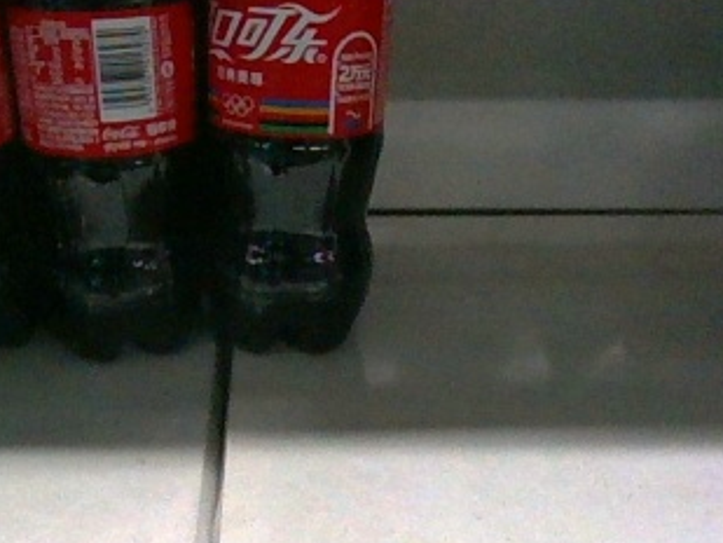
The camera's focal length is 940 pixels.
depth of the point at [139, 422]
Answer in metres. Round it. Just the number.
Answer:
0.40
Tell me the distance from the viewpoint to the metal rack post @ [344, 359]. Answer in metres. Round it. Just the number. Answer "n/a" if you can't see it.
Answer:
n/a
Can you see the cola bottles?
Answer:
Yes.
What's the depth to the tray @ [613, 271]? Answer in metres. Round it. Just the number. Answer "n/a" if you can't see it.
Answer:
n/a
